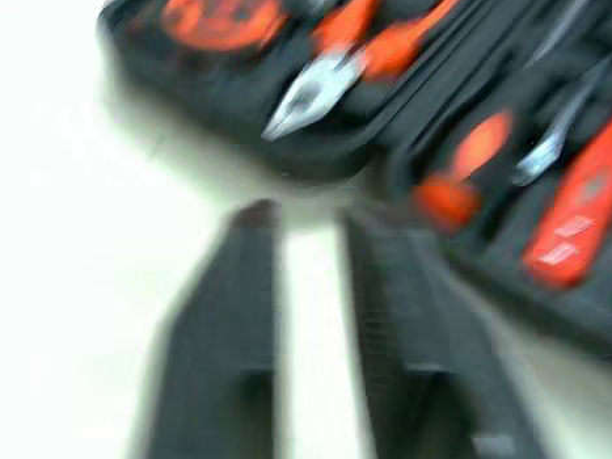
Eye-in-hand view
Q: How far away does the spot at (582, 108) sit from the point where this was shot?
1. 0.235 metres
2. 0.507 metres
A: 1.
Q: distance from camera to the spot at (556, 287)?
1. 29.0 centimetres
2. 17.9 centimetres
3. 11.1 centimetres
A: 2.
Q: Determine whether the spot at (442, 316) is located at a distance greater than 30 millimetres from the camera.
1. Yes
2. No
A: 1.
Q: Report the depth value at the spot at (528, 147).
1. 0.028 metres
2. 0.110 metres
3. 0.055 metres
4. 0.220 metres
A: 4.
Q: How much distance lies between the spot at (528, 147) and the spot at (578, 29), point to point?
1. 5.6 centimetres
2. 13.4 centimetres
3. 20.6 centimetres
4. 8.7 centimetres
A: 4.
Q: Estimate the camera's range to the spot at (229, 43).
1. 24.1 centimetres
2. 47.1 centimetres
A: 1.
